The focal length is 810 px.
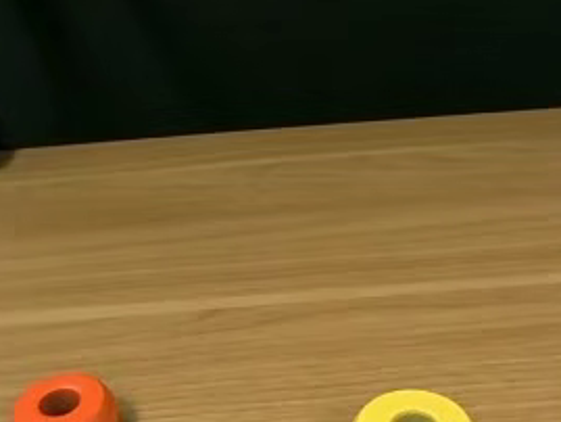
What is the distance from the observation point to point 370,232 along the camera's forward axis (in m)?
0.470

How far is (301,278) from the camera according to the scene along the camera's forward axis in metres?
0.431

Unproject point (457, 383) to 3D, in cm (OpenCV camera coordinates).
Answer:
(7.7, 7.5, 34.7)

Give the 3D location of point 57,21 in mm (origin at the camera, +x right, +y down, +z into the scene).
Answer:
(-189, -157, 708)

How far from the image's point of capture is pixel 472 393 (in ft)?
1.117

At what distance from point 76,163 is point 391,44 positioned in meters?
0.283

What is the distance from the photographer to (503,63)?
70.2 cm

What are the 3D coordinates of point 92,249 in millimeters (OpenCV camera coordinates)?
(-110, 23, 475)

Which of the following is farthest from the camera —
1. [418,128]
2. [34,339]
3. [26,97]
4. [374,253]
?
[26,97]

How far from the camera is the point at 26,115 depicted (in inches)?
29.31

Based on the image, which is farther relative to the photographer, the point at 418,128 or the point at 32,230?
the point at 418,128

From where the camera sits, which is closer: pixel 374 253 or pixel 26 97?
pixel 374 253

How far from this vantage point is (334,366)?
1.192ft

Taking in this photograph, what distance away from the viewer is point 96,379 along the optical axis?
33.6 centimetres

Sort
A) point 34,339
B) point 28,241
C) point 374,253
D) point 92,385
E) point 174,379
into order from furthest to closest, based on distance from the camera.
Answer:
point 28,241 > point 374,253 > point 34,339 > point 174,379 > point 92,385

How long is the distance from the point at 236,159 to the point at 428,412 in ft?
1.015

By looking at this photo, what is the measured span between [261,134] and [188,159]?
6.3cm

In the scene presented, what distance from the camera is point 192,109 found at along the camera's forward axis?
73.5cm

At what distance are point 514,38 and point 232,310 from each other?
0.403 metres

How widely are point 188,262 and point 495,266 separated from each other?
0.547 feet

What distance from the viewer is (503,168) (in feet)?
1.758

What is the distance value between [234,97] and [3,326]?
36.9 centimetres
